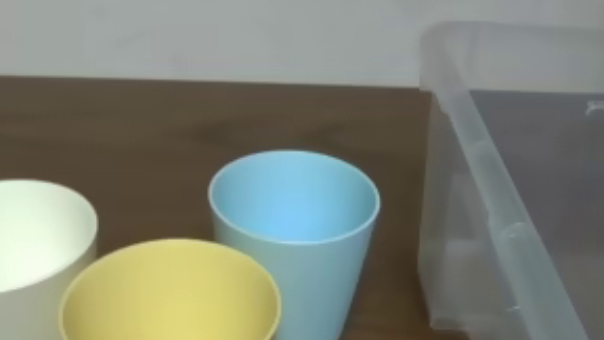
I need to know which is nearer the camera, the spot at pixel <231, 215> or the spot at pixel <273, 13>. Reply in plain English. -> I'd say the spot at pixel <231, 215>.
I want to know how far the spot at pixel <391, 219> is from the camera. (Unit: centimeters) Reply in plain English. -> It's 44.3 centimetres away.
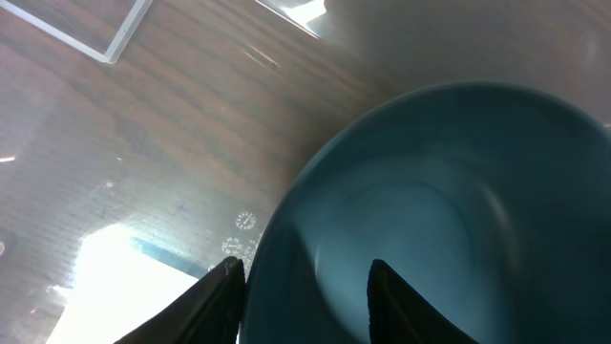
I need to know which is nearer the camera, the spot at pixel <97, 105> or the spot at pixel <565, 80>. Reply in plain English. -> I'd say the spot at pixel <97, 105>.
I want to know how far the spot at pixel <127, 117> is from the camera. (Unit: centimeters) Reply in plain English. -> It's 15.6 centimetres away.
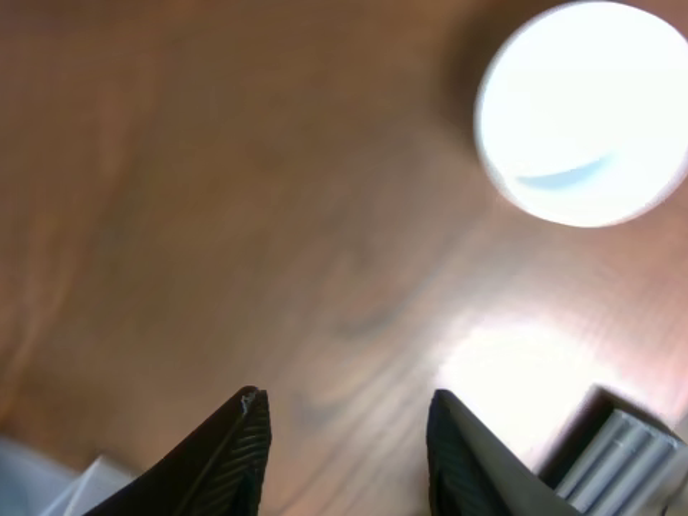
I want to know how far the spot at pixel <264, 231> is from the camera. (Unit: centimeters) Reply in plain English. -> It's 31.9 centimetres away.
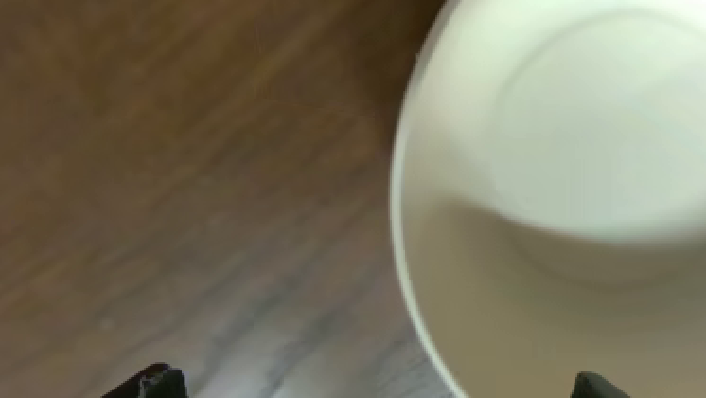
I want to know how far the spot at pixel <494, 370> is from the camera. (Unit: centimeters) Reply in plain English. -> It's 17.7 centimetres away.
